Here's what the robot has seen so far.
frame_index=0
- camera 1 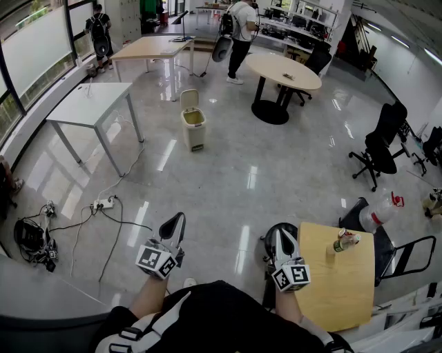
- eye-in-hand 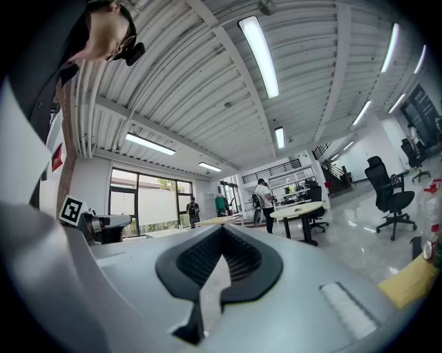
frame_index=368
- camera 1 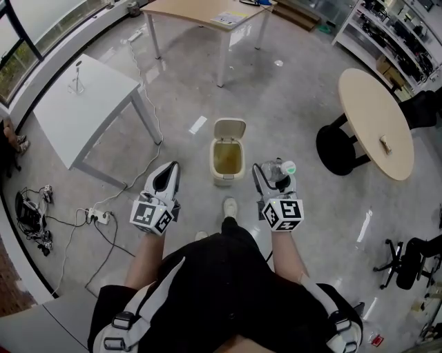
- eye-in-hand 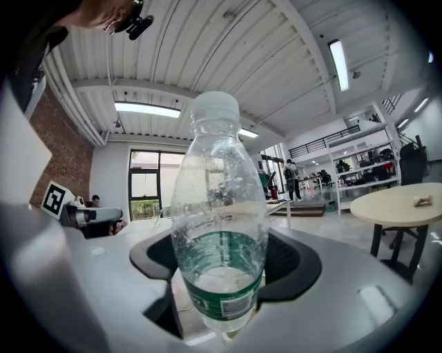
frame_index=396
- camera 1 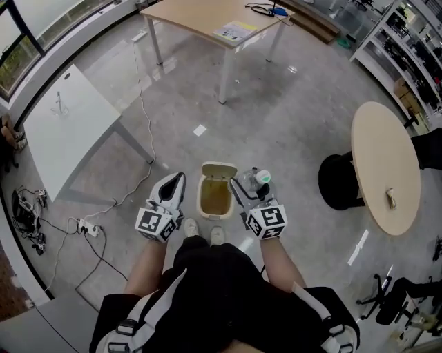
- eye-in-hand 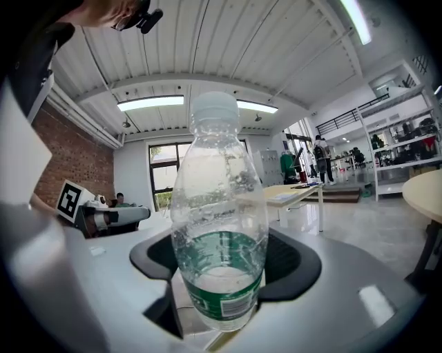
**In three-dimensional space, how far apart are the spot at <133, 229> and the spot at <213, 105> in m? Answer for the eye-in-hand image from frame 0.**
4.08 m.

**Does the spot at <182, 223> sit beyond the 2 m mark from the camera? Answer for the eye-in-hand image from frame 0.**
Yes.

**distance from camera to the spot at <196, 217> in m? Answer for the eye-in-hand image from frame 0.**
3.79 m.

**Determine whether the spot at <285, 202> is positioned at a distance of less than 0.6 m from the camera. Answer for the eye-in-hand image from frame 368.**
No.

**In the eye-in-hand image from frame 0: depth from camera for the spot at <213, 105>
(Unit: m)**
1.76 m.

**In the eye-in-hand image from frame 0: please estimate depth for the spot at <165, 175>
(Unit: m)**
3.93 m.

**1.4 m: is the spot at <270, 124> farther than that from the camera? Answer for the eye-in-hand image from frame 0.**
Yes.

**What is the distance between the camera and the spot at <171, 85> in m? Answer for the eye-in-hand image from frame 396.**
1.42 m.

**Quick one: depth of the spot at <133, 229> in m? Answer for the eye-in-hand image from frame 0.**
2.41 m.

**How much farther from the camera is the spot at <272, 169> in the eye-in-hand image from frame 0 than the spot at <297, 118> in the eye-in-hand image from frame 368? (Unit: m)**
3.20 m.

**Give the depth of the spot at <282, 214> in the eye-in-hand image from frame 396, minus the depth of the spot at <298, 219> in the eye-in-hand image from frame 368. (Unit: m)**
-1.60 m.

